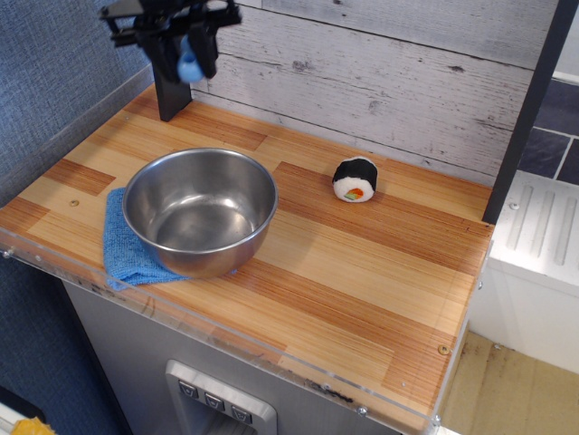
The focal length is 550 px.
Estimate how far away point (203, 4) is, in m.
0.401
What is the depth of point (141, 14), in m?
0.393
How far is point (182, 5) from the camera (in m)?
0.387
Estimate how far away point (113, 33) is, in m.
0.415
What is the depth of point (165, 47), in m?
0.429
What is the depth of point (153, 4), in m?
0.386
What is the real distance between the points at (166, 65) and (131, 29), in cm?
3.6
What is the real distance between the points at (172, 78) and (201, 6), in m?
0.064
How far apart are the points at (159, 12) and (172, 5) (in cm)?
1.0
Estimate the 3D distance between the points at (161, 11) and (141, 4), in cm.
1.4
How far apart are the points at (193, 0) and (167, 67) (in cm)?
6.1
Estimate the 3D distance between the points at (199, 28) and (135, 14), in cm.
4.6
